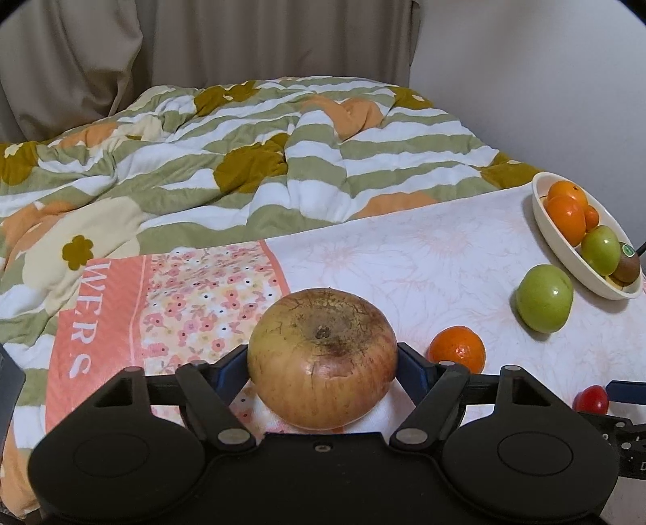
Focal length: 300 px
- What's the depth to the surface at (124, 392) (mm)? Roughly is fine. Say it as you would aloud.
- seventy-eight millimetres
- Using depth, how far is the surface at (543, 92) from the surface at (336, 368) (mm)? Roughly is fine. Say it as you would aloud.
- one thousand nineteen millimetres
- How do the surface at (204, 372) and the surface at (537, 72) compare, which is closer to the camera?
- the surface at (204, 372)
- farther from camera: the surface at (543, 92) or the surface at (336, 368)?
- the surface at (543, 92)
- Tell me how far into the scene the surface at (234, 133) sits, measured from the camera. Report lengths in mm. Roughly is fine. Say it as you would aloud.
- six hundred fifty-four millimetres
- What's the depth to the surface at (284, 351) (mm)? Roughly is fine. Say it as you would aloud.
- one hundred eighteen millimetres
